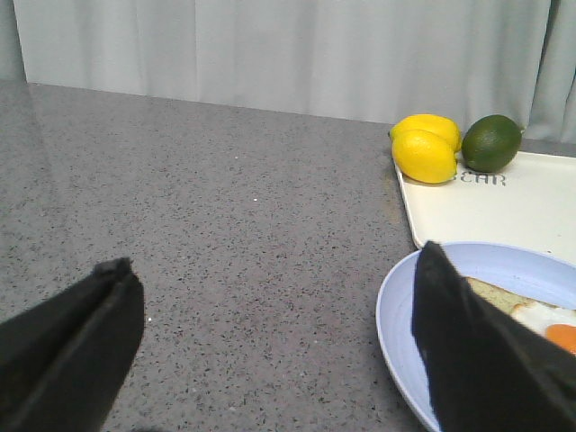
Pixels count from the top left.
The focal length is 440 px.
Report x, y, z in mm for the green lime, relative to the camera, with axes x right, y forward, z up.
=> (249, 548, 65)
